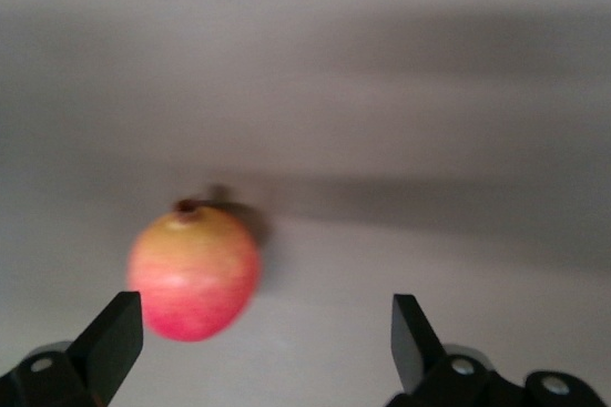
Quick one: fingertip distance to the close red fruit? [centimeters] About 7.6cm from the close red fruit.
